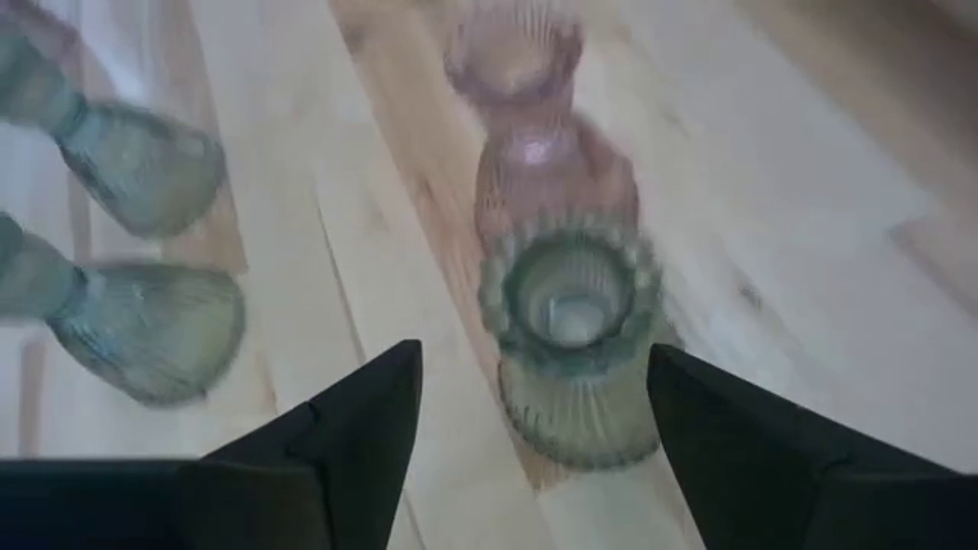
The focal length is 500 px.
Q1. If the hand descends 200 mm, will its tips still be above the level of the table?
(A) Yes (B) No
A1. B

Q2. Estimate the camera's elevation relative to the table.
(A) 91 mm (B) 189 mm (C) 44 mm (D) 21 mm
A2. B

